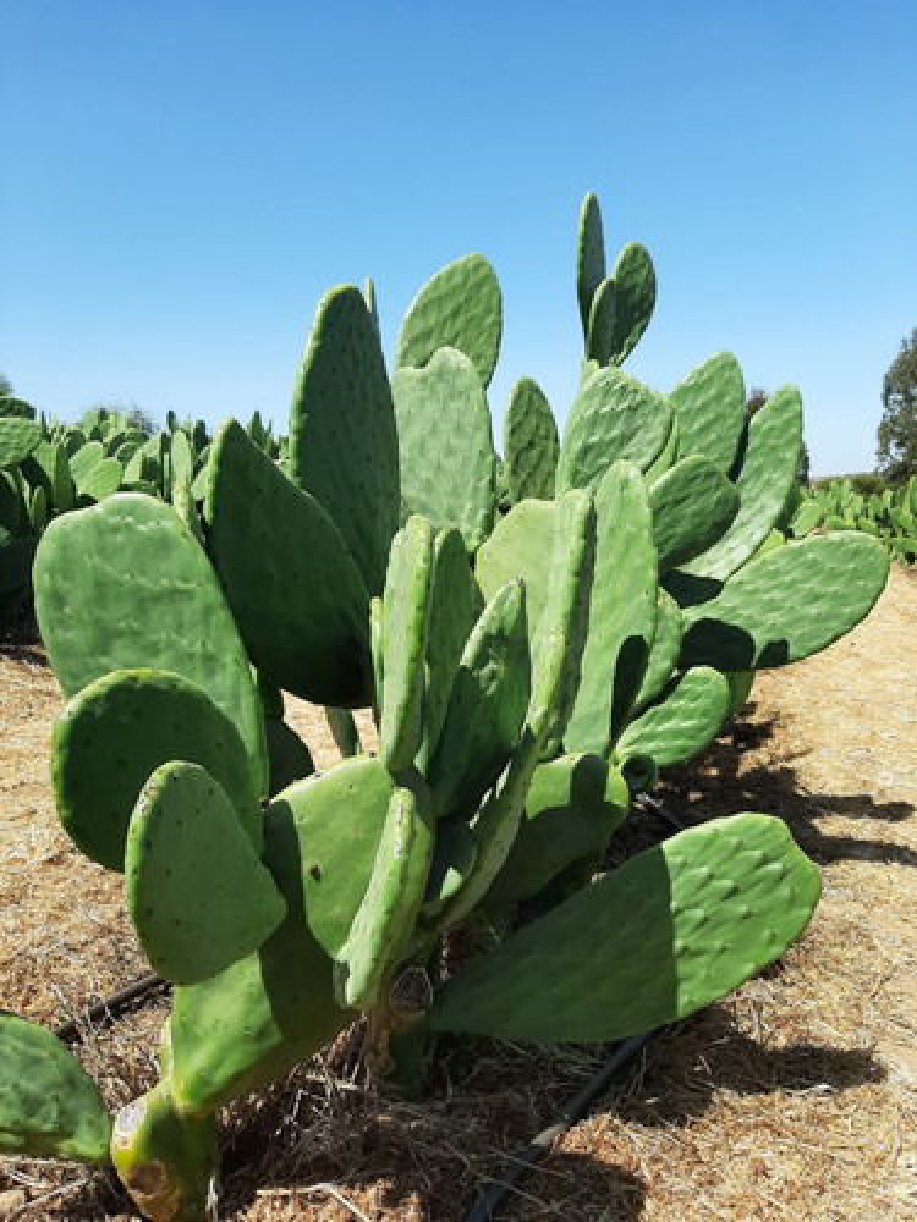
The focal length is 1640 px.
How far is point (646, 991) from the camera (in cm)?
159.4
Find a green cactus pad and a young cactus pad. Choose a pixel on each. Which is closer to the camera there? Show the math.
Green cactus pad: pixel (544, 702), depth ≈ 143.0 cm
Young cactus pad: pixel (641, 942), depth ≈ 160.4 cm
Comparison: 143.0 < 160.4
Answer: green cactus pad
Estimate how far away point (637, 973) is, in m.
1.597
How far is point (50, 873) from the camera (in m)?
2.226
